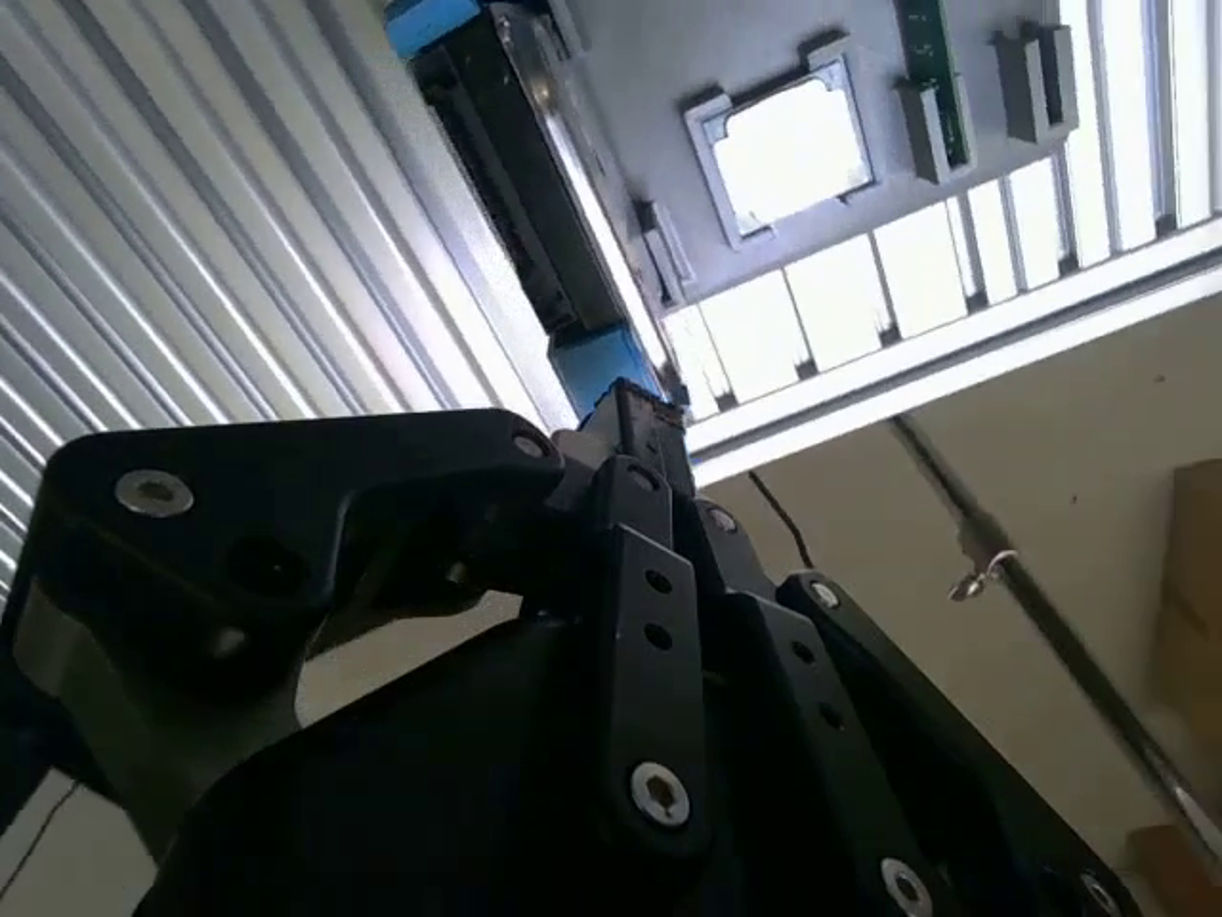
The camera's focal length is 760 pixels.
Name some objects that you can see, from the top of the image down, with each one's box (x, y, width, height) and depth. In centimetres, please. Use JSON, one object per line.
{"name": "gray plastic panel", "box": [558, 0, 507, 302], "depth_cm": 27.3}
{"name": "green circuit board", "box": [895, 0, 73, 166], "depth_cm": 25.7}
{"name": "metal pole", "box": [892, 415, 330, 454], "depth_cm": 51.1}
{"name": "brown cardboard box", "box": [1153, 460, 69, 291], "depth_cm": 114.1}

